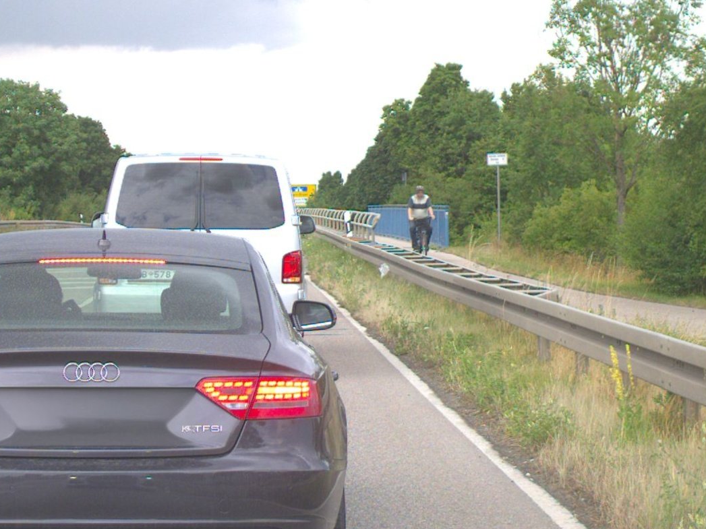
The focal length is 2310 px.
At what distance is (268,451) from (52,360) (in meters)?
0.78

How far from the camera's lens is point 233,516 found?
25.0ft

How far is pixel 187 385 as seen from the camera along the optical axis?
7.72 meters

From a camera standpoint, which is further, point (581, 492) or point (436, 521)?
point (581, 492)

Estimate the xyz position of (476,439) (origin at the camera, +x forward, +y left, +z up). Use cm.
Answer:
(1493, -79, -112)

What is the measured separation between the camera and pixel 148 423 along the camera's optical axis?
7685 mm

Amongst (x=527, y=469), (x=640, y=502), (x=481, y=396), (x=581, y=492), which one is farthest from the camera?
(x=481, y=396)

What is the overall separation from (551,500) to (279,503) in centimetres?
443

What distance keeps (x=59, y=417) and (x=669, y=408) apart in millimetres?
6218

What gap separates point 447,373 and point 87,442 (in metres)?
13.0

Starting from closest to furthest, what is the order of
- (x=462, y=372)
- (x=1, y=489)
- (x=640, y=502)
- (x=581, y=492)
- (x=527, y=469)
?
1. (x=1, y=489)
2. (x=640, y=502)
3. (x=581, y=492)
4. (x=527, y=469)
5. (x=462, y=372)

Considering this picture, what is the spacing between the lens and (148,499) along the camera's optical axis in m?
7.54

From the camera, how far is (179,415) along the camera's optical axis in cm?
768

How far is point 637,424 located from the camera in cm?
1313

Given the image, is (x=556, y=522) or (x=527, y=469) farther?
(x=527, y=469)

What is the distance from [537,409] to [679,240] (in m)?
24.5

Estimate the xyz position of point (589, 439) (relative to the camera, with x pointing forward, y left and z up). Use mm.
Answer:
(13457, -1372, -1010)

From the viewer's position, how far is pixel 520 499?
11.9 metres

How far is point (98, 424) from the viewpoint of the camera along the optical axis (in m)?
7.69

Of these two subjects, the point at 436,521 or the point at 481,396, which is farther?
the point at 481,396

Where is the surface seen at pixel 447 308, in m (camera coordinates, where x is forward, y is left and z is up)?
(27.93, -1.13, -0.53)

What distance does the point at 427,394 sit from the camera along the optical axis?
18492 mm

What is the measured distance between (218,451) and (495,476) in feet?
18.3
